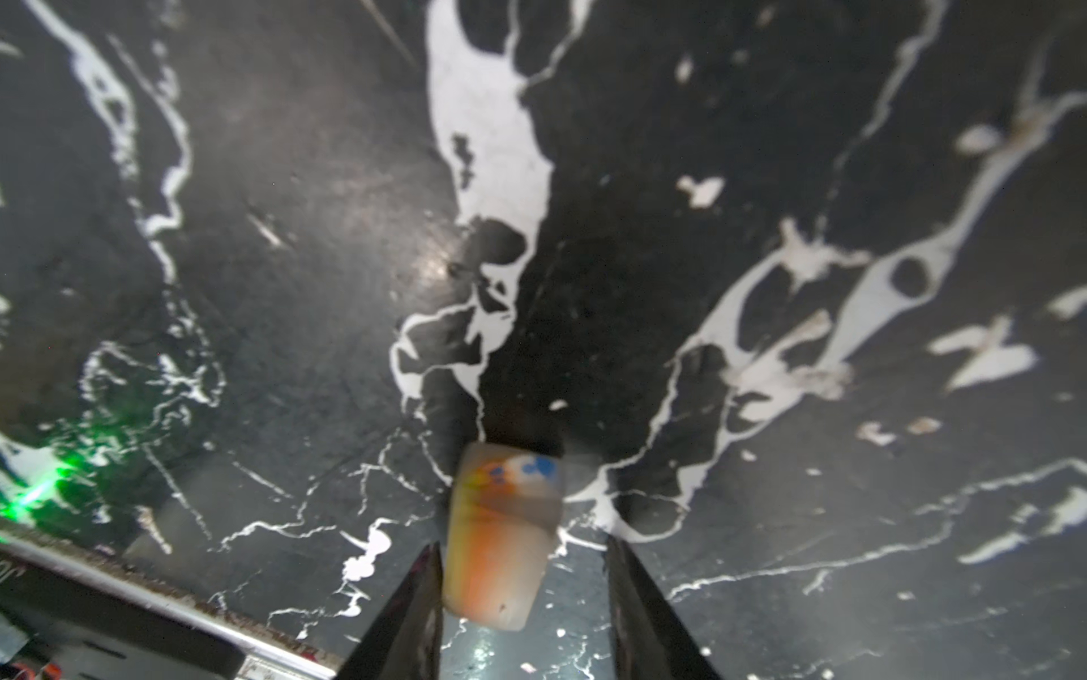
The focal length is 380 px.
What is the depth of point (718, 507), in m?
0.08
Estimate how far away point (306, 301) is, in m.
0.07
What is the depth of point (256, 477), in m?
0.09
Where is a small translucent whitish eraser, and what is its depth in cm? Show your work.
Pixel: (507, 485)
Edge pixels: (481, 624), (518, 448)
Span in pixels = √((518 − 481)² + (624 − 448)²) = 180 px
Real span ≈ 3.4 cm
Depth = focal length × real span ÷ span in pixels = 380 × 3.4 ÷ 180 = 7.2 cm
